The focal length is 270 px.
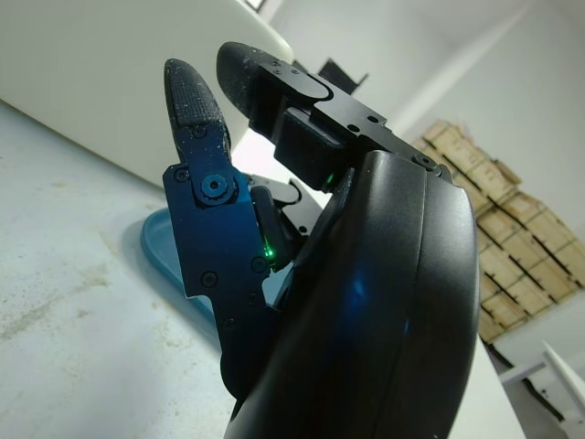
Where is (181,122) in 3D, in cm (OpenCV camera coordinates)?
(-2.8, -2.6, 7.7)

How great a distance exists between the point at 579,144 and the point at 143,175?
360.3 centimetres

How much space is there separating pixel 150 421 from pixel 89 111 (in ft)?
0.735

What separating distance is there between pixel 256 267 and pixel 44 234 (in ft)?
0.583

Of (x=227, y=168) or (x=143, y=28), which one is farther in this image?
(x=143, y=28)

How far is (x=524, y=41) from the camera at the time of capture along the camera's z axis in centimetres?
242.6

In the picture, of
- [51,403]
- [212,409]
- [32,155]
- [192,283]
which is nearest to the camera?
[192,283]

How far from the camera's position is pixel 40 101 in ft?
0.691

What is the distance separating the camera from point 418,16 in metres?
2.847

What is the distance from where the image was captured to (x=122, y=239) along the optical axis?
8.18 inches

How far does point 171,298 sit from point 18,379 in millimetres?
88

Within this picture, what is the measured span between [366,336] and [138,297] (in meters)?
0.178

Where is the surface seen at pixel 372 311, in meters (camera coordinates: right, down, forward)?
(0.016, 0.017, 0.050)

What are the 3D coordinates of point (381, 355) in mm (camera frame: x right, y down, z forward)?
(17, 24, 47)

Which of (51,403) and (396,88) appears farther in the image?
(396,88)

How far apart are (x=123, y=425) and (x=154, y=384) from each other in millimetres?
23

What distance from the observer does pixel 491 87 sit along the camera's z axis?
8.413ft

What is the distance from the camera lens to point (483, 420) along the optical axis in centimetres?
36.6

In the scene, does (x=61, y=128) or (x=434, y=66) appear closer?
(x=61, y=128)

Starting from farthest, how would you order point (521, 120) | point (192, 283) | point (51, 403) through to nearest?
1. point (521, 120)
2. point (51, 403)
3. point (192, 283)

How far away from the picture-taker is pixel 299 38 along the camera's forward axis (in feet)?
10.383

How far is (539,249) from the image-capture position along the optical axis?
7.960 ft

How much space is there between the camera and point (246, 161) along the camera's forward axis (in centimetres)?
44.2
